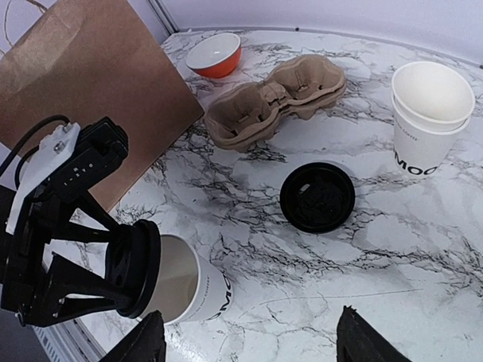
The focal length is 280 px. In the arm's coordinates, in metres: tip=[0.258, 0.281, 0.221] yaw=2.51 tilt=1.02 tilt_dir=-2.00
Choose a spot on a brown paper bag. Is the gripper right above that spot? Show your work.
Brown paper bag: pixel (89, 63)
Spot straight below the gripper: (310, 329)
Offset right in the picture ≈ -0.221 m
Offset up in the picture ≈ 0.295 m
Picture right, in the arm's axes = (cos(yaw), sin(yaw)) = (cos(2.51), sin(2.51)) = (-0.807, 0.590)
Picture up, in the arm's axes = (-sin(yaw), cos(yaw)) = (-0.590, -0.807)
Move = offset right × picture right + offset up × picture up = -0.221 × (-0.807, 0.590) + 0.295 × (-0.590, -0.807) = (0.004, -0.368) m
New position = tip + move = (0.258, 0.281) + (0.004, -0.368) = (0.262, -0.087) m
Distance to move = √(0.004² + (-0.368)²) = 0.368 m
Lined up (within 0.02 m)? 0.368 ≥ 0.02, so no
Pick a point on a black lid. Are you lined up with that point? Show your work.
Black lid: pixel (317, 195)
Spot straight below the gripper: (310, 329)
Offset right in the picture ≈ 0.024 m
Offset up in the picture ≈ 0.159 m
Picture right, in the arm's axes = (cos(yaw), sin(yaw)) = (cos(2.51), sin(2.51)) = (-0.807, 0.590)
Picture up, in the arm's axes = (-sin(yaw), cos(yaw)) = (-0.590, -0.807)
Move = offset right × picture right + offset up × picture up = 0.024 × (-0.807, 0.590) + 0.159 × (-0.590, -0.807) = (-0.113, -0.114) m
New position = tip + move = (0.258, 0.281) + (-0.113, -0.114) = (0.145, 0.167) m
Distance to move = √((-0.113)² + (-0.114)²) = 0.161 m
Lined up (within 0.02 m)? 0.161 ≥ 0.02, so no
